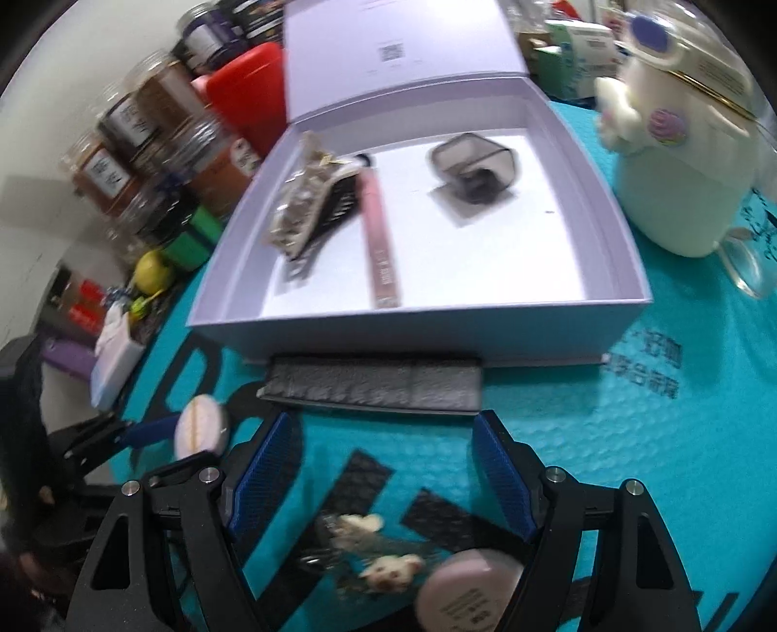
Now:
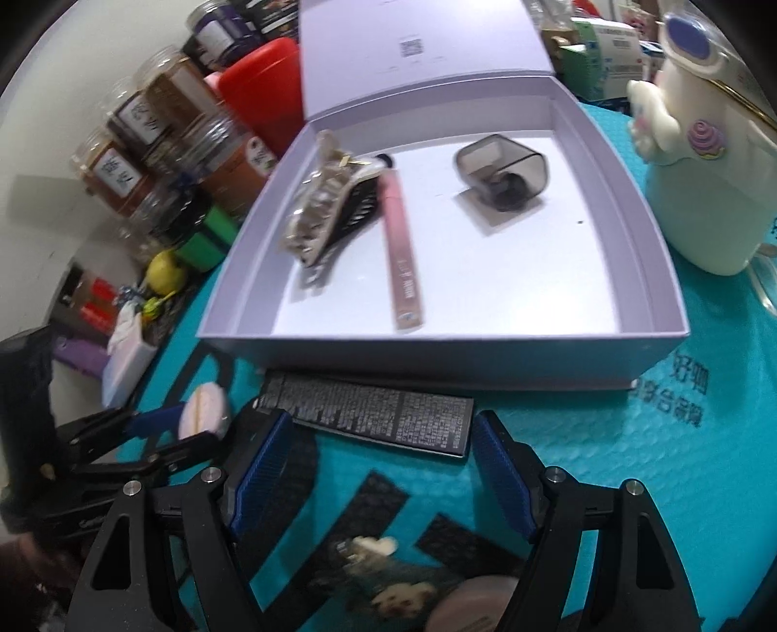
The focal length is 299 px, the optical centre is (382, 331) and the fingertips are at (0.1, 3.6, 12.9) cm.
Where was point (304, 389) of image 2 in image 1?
[289, 368]
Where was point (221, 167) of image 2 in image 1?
[207, 169]
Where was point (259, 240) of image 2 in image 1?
[244, 236]
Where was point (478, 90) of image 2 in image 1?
[453, 92]
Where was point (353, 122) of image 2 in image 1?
[335, 124]
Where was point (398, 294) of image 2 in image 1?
[376, 280]
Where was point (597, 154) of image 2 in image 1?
[565, 149]
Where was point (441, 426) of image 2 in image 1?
[419, 399]
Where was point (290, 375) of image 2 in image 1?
[276, 357]
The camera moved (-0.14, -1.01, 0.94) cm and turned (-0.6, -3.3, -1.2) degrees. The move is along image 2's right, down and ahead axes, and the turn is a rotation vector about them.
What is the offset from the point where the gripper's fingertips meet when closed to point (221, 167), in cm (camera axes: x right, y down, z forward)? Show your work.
Same point in image 1: (207, 169)
Lens distortion: too large to triangulate
Estimated depth ≈ 22.8 cm
Right of the camera ≈ -15.6 cm
Down from the camera ≈ -15.9 cm
Offset = (right, down, depth) - fingertips = (-15.6, -15.9, 22.8) - (0.1, 3.6, 12.9) = (-15.7, -19.5, 9.9) cm
Between the fingers? no
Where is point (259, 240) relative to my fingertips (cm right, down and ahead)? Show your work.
Same point in image 1: (244, 236)
Lens distortion: too large to triangulate
Estimated depth ≈ 18.4 cm
Right of the camera ≈ -8.4 cm
Down from the camera ≈ -6.2 cm
Offset = (right, down, depth) - fingertips = (-8.4, -6.2, 18.4) - (0.1, 3.6, 12.9) = (-8.5, -9.8, 5.5) cm
Between the fingers? no
